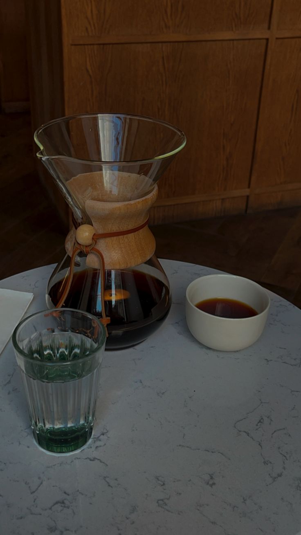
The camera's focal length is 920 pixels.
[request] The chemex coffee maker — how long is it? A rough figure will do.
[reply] About 220 mm
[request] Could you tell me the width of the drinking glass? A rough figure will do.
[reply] About 65 mm
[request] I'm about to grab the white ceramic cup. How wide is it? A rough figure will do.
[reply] About 78 mm
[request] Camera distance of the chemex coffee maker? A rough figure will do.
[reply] About 830 mm
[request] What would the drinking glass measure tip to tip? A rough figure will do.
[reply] About 121 mm
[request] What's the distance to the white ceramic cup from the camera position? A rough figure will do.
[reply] About 858 mm
